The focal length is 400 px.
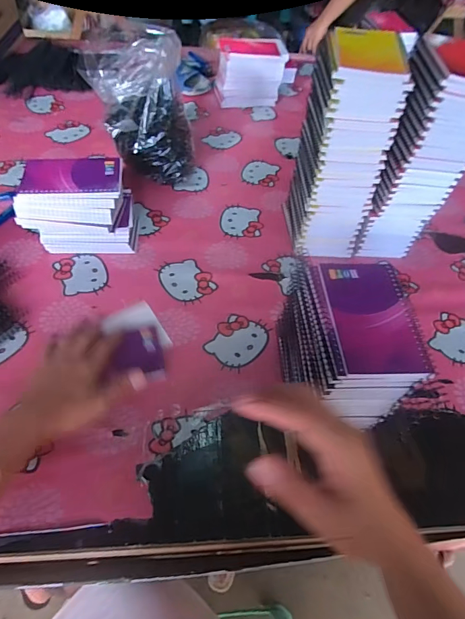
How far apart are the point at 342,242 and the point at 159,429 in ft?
1.29

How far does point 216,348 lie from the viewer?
0.54 meters

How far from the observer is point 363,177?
0.56m

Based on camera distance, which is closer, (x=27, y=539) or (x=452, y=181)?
(x=27, y=539)

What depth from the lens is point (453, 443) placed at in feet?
1.58

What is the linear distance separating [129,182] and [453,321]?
59.0cm

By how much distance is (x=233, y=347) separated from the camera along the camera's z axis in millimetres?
547

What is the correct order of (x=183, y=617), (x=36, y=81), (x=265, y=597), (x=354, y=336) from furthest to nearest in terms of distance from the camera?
(x=265, y=597) > (x=36, y=81) > (x=183, y=617) > (x=354, y=336)

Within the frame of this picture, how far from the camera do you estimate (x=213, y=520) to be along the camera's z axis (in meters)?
0.42

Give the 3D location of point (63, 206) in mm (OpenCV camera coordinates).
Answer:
(-233, -141, 555)

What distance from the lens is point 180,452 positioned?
45.7 centimetres

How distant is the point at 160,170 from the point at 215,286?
268 millimetres

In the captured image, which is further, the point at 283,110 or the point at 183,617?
the point at 283,110

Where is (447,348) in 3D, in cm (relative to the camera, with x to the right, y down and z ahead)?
(30.7, 5.6, 57.5)

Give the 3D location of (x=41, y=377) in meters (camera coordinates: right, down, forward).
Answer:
(-0.216, 0.077, 0.456)

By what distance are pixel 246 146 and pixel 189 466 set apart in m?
0.68

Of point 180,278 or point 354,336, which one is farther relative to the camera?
point 180,278

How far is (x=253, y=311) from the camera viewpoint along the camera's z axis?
58.7 centimetres

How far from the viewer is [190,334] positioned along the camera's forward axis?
55.3 centimetres

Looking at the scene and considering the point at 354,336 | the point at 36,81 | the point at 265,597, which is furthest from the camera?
the point at 265,597

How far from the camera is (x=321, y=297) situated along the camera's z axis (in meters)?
0.40

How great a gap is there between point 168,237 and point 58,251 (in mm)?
173

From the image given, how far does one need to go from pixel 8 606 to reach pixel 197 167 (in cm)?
119.5
